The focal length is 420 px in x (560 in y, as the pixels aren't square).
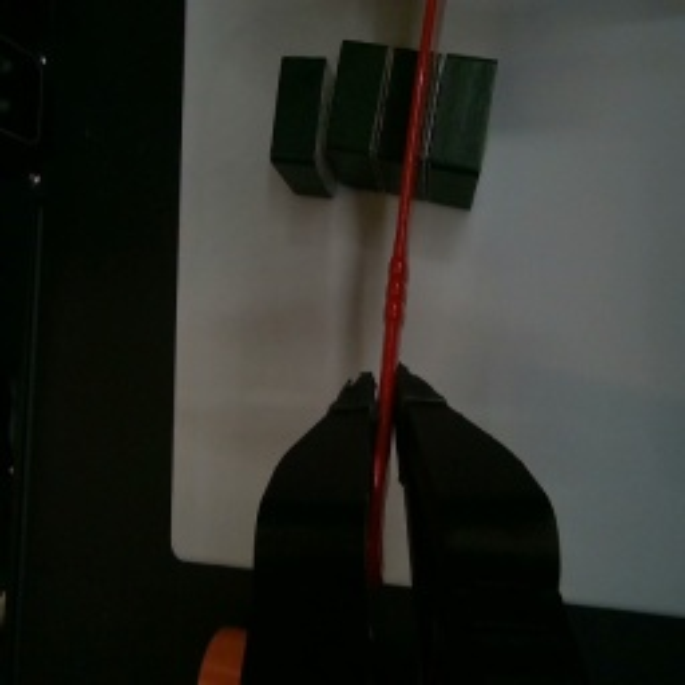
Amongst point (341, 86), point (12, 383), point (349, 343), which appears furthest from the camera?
point (12, 383)

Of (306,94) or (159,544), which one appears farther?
(159,544)

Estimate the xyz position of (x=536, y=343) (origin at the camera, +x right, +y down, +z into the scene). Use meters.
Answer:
(0.086, 0.000, 0.187)

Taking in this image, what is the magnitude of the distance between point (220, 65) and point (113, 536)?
20.2 centimetres

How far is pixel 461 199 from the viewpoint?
7.29 inches

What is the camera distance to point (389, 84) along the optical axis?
0.549 feet

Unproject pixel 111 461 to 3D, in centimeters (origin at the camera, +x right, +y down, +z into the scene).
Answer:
(-13.0, 4.9, 23.0)

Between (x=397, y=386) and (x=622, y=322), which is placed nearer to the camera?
(x=397, y=386)

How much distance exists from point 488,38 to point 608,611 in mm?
200

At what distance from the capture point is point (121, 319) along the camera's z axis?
0.233 metres

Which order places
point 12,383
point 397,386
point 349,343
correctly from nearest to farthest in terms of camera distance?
point 397,386 < point 349,343 < point 12,383

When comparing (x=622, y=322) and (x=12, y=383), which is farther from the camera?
(x=12, y=383)

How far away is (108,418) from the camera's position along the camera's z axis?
23.2 cm

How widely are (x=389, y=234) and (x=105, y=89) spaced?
0.595 feet

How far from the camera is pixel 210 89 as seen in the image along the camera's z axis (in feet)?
0.746

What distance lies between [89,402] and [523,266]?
0.774 feet

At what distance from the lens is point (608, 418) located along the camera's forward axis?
0.588 ft

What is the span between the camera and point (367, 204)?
205mm

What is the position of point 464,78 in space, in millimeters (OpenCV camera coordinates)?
(46, -77, 162)

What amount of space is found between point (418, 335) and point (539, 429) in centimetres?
6.2

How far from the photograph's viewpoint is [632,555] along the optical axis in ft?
0.574

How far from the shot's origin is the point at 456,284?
0.640 ft

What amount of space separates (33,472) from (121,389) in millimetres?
69
